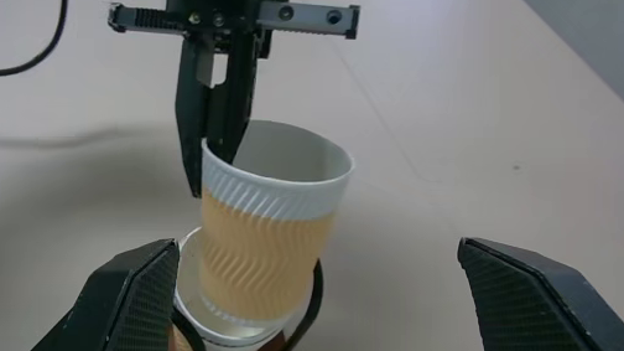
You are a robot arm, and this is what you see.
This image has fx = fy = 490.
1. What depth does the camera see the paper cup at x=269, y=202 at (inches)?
Somewhere near 8 in.
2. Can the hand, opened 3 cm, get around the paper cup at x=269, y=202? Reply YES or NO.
NO
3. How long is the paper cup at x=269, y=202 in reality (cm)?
10 cm end to end.
